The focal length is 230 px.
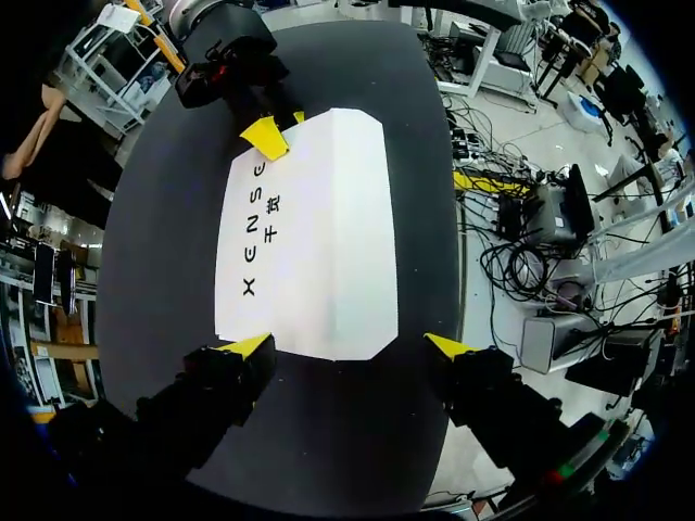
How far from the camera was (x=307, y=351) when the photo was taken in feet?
0.450

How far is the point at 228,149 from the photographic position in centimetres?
27.5

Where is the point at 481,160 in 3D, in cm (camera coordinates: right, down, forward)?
(71.1, -51.1, 101.1)

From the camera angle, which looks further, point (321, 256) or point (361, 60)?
point (361, 60)

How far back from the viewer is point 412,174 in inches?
9.48

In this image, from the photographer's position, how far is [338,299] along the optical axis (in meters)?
0.134

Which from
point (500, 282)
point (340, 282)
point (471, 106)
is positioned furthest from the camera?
point (471, 106)

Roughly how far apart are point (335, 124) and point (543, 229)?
38.20 inches

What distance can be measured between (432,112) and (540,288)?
0.948 meters

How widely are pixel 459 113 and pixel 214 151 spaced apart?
4.691 ft

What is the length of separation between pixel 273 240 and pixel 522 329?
3.557 feet

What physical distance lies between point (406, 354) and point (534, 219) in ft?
3.169

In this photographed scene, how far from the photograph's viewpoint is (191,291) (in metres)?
0.239

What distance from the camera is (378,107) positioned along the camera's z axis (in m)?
0.264

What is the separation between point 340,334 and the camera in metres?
0.131

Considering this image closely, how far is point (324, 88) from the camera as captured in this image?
0.281 meters

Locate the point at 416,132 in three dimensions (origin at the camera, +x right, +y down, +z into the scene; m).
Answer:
(0.084, -0.154, 0.251)

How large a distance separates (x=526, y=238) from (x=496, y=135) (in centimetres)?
73.1

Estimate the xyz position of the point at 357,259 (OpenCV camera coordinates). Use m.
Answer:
(0.005, 0.003, 0.145)

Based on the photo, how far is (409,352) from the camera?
206mm

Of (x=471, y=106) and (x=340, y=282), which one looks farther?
(x=471, y=106)

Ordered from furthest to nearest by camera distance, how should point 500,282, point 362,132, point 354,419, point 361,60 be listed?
1. point 500,282
2. point 361,60
3. point 354,419
4. point 362,132

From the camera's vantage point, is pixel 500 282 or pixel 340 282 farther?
pixel 500 282
